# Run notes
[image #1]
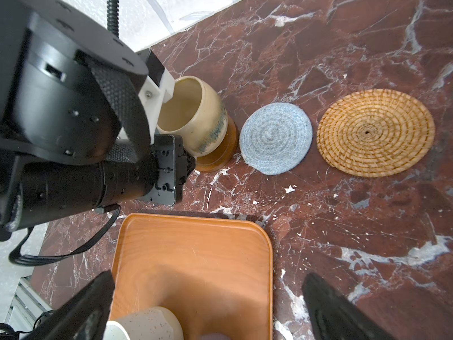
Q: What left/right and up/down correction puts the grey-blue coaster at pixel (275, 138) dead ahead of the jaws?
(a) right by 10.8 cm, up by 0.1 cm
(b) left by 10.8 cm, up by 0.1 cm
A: a
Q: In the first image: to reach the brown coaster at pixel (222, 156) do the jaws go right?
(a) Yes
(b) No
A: a
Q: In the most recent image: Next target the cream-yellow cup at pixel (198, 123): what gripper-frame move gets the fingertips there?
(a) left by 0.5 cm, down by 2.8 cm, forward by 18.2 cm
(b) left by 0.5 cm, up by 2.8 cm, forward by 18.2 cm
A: b
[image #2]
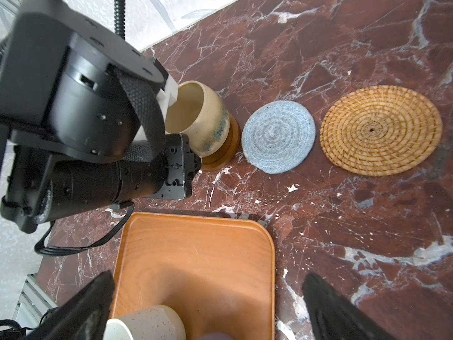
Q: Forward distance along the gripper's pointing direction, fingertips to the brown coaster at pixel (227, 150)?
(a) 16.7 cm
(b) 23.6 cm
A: b
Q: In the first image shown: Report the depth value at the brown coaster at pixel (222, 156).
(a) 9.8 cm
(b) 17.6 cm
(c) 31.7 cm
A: c
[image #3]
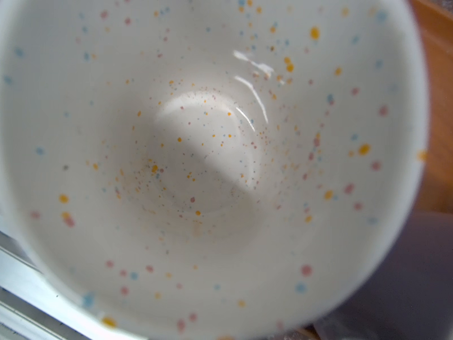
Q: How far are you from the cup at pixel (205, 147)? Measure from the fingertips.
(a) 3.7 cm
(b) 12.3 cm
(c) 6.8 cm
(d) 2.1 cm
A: c
